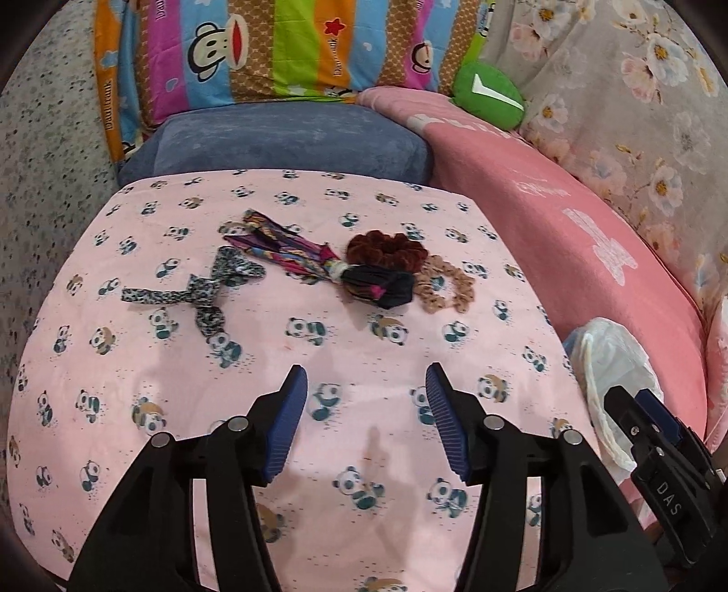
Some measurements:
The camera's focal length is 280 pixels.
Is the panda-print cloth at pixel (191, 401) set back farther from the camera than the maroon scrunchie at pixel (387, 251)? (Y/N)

N

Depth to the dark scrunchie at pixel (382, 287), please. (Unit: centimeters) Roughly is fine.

Roughly 22 centimetres

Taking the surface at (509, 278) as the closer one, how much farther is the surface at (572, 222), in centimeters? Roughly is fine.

Roughly 11 centimetres

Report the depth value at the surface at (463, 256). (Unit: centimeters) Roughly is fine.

Roughly 36 centimetres

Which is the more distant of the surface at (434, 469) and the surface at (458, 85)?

The surface at (458, 85)

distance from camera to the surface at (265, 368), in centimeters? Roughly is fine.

Roughly 21 centimetres

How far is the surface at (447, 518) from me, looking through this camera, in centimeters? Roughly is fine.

Roughly 16 centimetres

